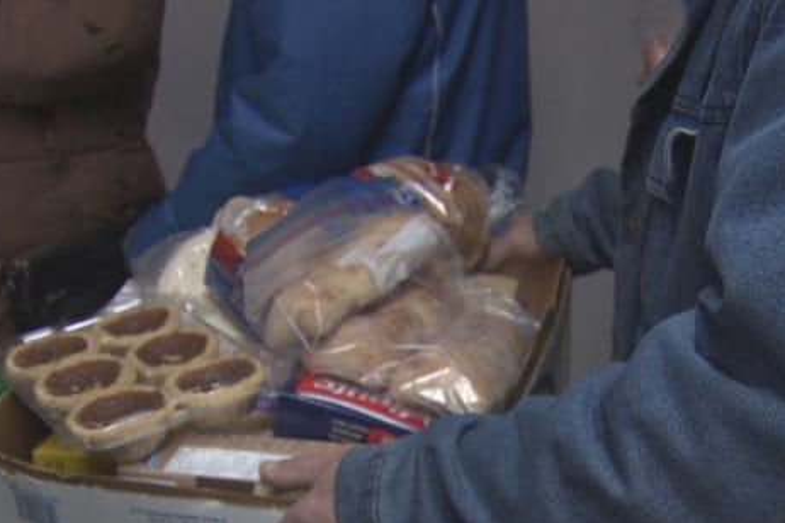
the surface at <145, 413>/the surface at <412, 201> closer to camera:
the surface at <145, 413>
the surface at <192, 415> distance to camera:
1.30m
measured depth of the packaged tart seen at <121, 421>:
1.28m
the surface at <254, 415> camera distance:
1.35m
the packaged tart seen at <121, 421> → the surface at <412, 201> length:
0.37m
